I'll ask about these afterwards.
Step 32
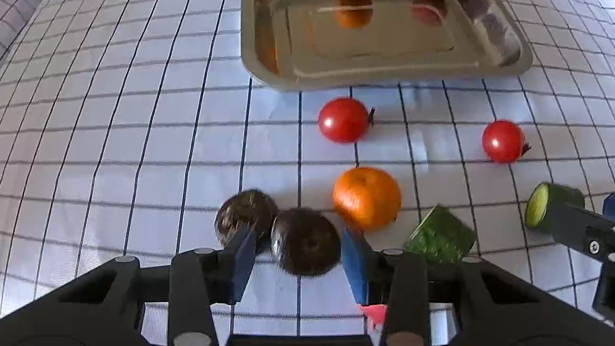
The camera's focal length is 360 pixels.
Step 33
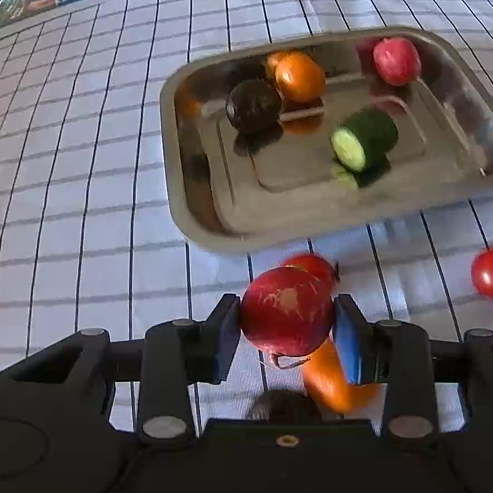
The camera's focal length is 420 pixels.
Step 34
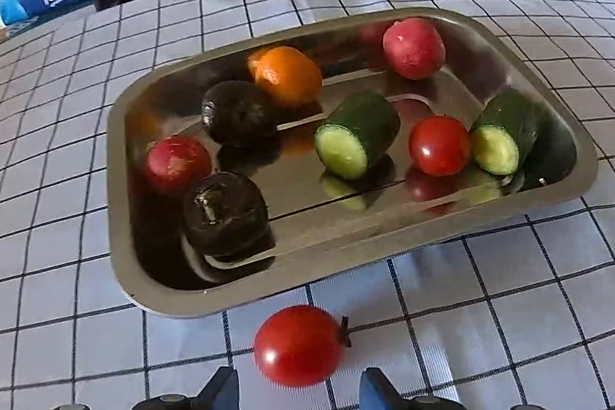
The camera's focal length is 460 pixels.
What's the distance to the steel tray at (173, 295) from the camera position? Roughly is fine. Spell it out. Nineteen centimetres
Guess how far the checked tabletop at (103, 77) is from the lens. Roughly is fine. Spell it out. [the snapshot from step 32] Thirty-one centimetres
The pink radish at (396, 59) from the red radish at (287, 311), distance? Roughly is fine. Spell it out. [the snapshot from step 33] Twenty-six centimetres
